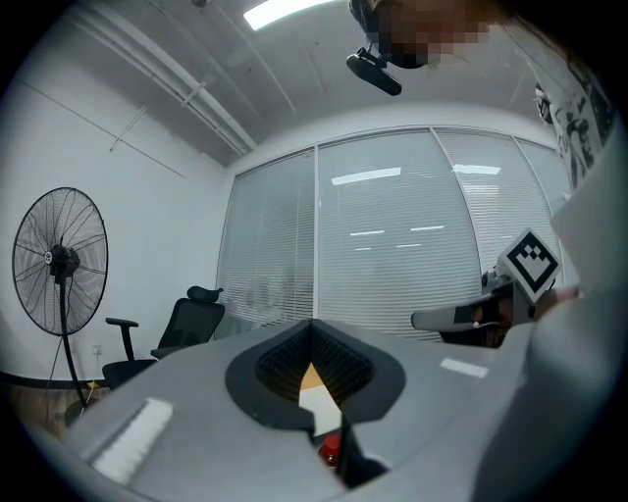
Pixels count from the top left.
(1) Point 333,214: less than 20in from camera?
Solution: no
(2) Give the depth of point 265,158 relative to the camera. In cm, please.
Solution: 151.5cm
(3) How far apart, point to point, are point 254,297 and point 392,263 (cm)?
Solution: 108.5cm
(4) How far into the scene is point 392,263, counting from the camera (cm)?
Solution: 85.7cm
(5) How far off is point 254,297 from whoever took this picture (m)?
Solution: 1.173m
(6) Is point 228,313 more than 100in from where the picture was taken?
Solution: no
